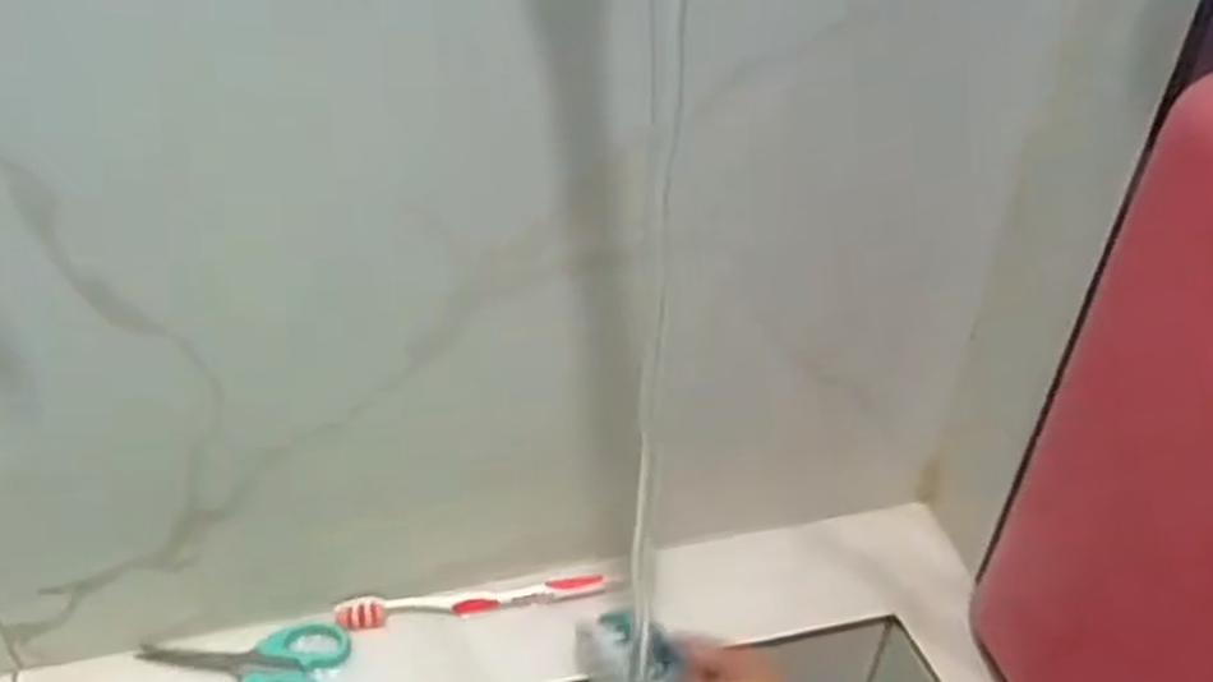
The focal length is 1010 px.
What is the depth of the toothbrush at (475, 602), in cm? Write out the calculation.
Edge pixels: (333, 616), (616, 584)
Actual size parallel to the image plane: about 17.8 cm
Size in the image = sqrt((616 - 333)^2 + (616 - 584)^2) = 285 px
Depth = focal length * actual size / size in the image = 1010 * 17.8 / 285 = 63.1 cm
